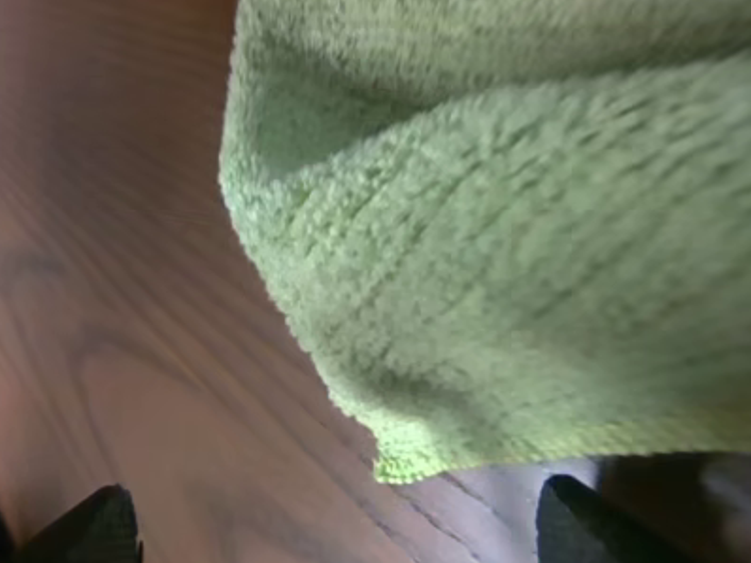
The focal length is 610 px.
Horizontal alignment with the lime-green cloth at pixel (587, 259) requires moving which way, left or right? Right.
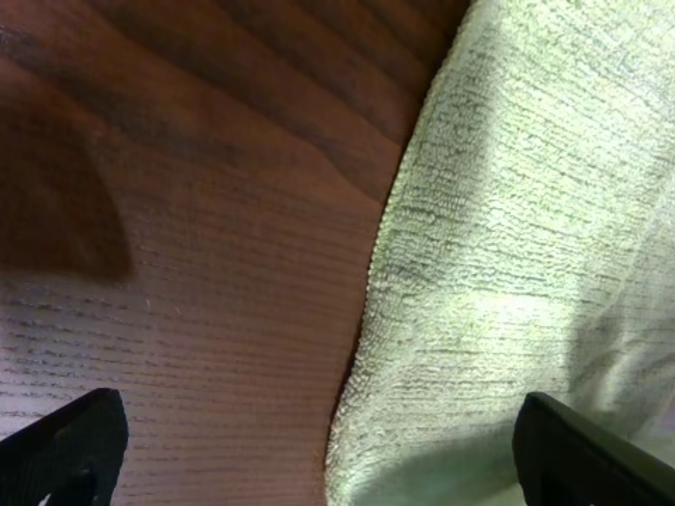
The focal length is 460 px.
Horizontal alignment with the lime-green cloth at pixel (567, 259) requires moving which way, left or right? Right.
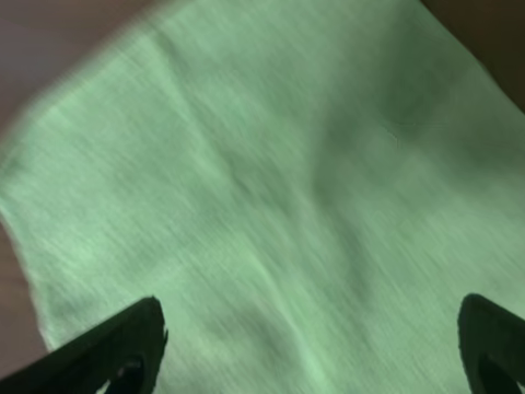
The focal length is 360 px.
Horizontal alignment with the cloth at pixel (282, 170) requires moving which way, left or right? Left.
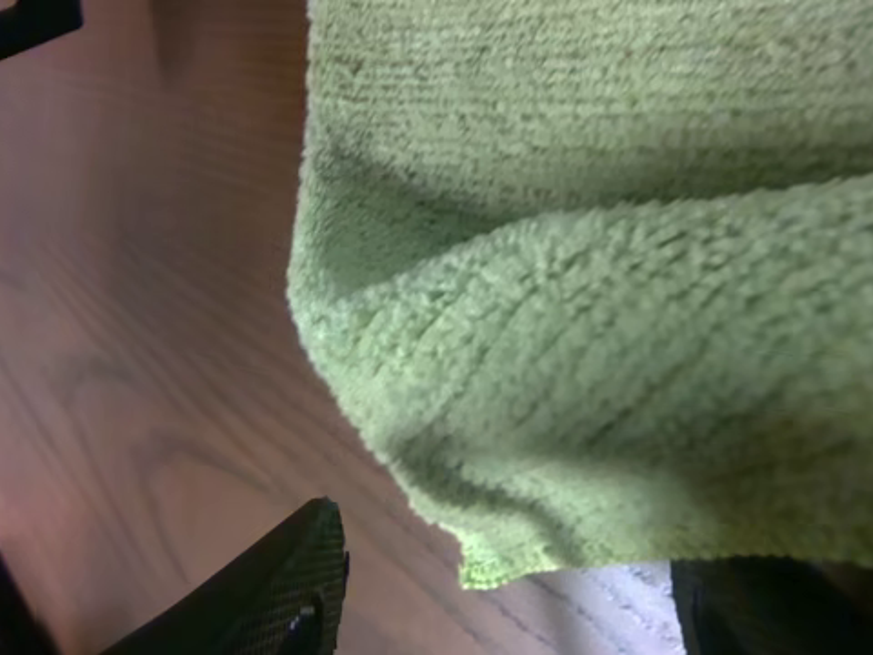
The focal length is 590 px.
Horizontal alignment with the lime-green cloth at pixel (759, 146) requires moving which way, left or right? Right.
